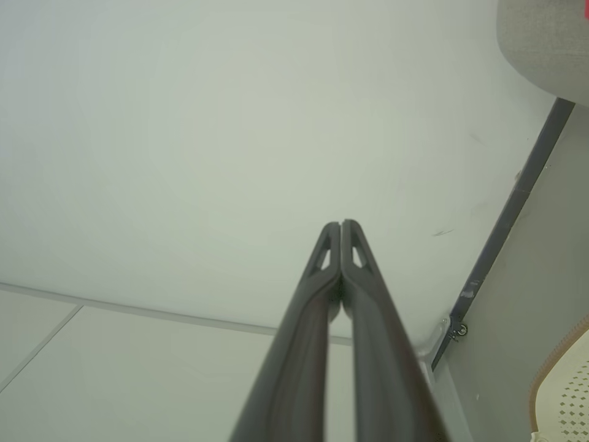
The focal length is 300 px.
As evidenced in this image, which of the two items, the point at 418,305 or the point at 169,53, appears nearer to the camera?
the point at 169,53

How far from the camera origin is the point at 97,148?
2.667 ft

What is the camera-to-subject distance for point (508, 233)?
77.0cm

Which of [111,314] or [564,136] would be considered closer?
[564,136]

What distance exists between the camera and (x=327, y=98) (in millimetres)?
695

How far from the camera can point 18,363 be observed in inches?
35.86

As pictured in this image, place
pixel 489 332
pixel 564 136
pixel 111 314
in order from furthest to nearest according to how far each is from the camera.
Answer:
pixel 111 314, pixel 489 332, pixel 564 136

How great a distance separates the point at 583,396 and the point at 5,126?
1357 mm

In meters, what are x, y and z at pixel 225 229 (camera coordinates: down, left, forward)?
(0.024, 0.190, 0.869)

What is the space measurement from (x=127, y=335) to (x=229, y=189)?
0.643m

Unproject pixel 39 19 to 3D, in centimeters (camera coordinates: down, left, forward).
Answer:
(-43.0, 54.4, 70.2)

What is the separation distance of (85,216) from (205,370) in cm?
57.5

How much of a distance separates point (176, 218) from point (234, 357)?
0.499 m

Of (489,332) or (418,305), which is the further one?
(418,305)

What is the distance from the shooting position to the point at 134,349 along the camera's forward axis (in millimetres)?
1004

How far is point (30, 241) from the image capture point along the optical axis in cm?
96.3

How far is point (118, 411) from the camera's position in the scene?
2.792 ft

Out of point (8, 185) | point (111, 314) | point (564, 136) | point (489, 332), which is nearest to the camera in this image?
point (564, 136)

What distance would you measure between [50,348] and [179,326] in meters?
0.378

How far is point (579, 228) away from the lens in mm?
552

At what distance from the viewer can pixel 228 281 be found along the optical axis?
95.0cm

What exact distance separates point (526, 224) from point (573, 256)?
165 millimetres

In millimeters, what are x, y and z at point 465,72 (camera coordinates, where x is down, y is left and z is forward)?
(-326, -372, 646)
